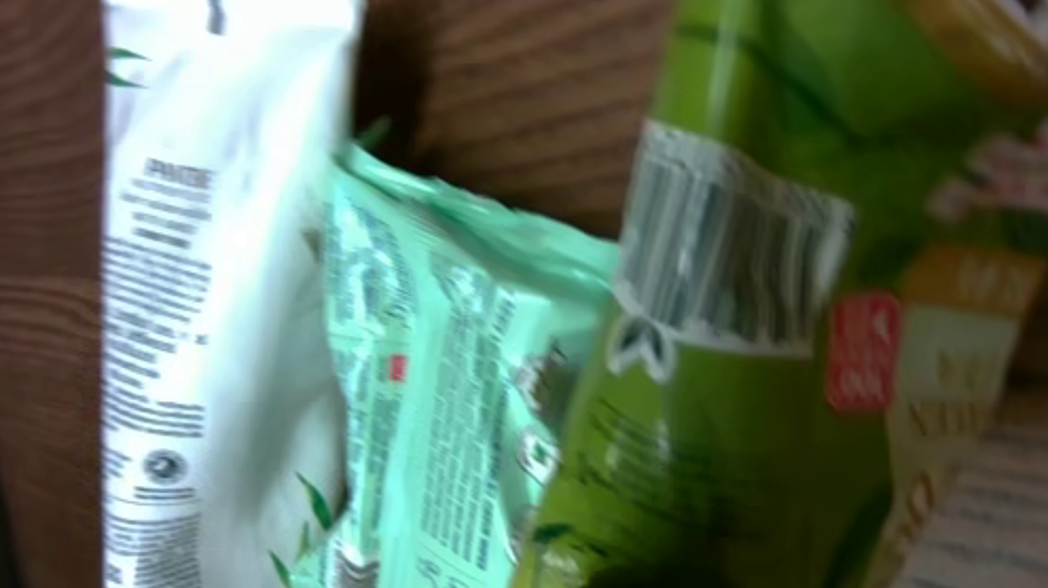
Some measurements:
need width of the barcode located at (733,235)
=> approx. 2.3 cm
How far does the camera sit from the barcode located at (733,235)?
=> approx. 6.9 cm
